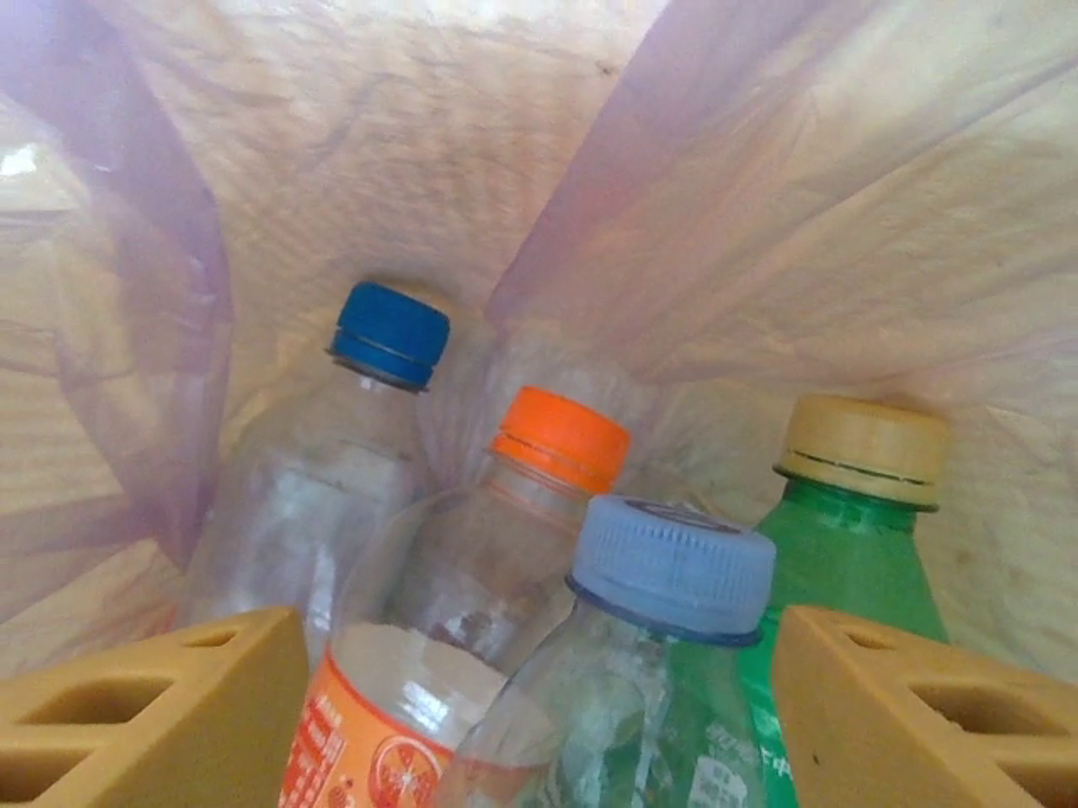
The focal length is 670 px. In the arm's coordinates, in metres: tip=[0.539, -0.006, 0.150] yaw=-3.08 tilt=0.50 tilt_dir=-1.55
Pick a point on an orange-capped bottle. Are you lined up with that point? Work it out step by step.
Orange-capped bottle: pixel (548, 489)
Where the gripper would land: (536, 565)
Offset right in the image ≈ 0.003 m
Offset up in the image ≈ 0.016 m
Image right, in the arm's axes = (cos(yaw), sin(yaw)) = (cos(-3.08), sin(-3.08)) = (-0.998, -0.062)
Image up, in the arm's axes = (-sin(yaw), cos(yaw)) = (0.062, -0.998)
Move = offset right × image right + offset up × image up = 0.003 × (-0.998, -0.062) + 0.016 × (0.062, -0.998) = (-0.002, -0.016) m
New position = tip + move = (0.539, -0.006) + (-0.002, -0.016) = (0.537, -0.022) m
Distance to move = √((-0.002)² + (-0.016)²) = 0.016 m
Lined up (within 0.02 m)? 0.016 < 0.02, so yes
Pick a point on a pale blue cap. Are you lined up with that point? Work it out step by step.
Pale blue cap: pixel (672, 581)
Where the gripper would land: (536, 565)
Offset right in the image ≈ 0.021 m
Offset up in the image ≈ 0.008 m, ignoring height (the point only appears below the landing spot because of the viewpoint)
Image right, in the arm's axes = (cos(yaw), sin(yaw)) = (cos(-3.08), sin(-3.08)) = (-0.998, -0.062)
Image up, in the arm's axes = (-sin(yaw), cos(yaw)) = (0.062, -0.998)
Move = offset right × image right + offset up × image up = 0.021 × (-0.998, -0.062) + 0.008 × (0.062, -0.998) = (-0.020, -0.009) m
New position = tip + move = (0.539, -0.006) + (-0.020, -0.009) = (0.519, -0.015) m
Distance to move = √((-0.020)² + (-0.009)²) = 0.022 m
Lined up (within 0.02 m)? 0.022 ≥ 0.02, so no
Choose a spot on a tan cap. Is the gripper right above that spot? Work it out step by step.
Tan cap: pixel (866, 445)
Where the gripper would land: (536, 565)
Offset right in the image ≈ 0.065 m
Offset up in the image ≈ 0.027 m
Image right, in the arm's axes = (cos(yaw), sin(yaw)) = (cos(-3.08), sin(-3.08)) = (-0.998, -0.062)
Image up, in the arm's axes = (-sin(yaw), cos(yaw)) = (0.062, -0.998)
Move = offset right × image right + offset up × image up = 0.065 × (-0.998, -0.062) + 0.027 × (0.062, -0.998) = (-0.063, -0.031) m
New position = tip + move = (0.539, -0.006) + (-0.063, -0.031) = (0.476, -0.037) m
Distance to move = √((-0.063)² + (-0.031)²) = 0.070 m
Lined up (within 0.02 m)? 0.070 ≥ 0.02, so no
